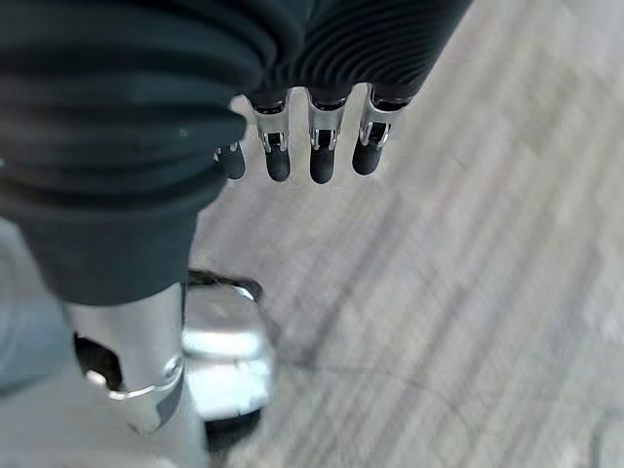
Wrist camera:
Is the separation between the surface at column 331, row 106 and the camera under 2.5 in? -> no
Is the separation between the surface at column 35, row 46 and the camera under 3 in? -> yes
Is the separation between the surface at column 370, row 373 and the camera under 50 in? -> yes
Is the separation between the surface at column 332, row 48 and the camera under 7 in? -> yes
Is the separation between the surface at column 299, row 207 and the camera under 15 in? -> no
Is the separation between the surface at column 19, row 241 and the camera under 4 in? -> no
